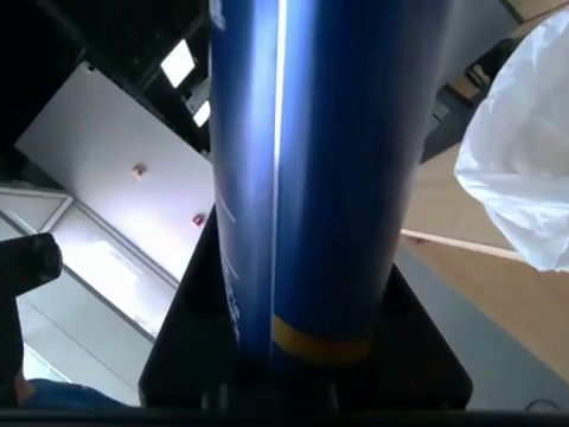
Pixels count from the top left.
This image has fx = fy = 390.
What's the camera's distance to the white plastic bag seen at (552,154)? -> 0.48 metres.
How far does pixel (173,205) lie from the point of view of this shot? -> 2.96 metres.
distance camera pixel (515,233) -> 0.40 metres.
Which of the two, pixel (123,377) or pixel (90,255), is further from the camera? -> Pixel (90,255).
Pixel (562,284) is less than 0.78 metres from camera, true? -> Nope.
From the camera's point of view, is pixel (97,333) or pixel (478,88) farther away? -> Pixel (97,333).
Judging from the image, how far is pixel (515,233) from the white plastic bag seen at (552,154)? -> 0.15 metres.
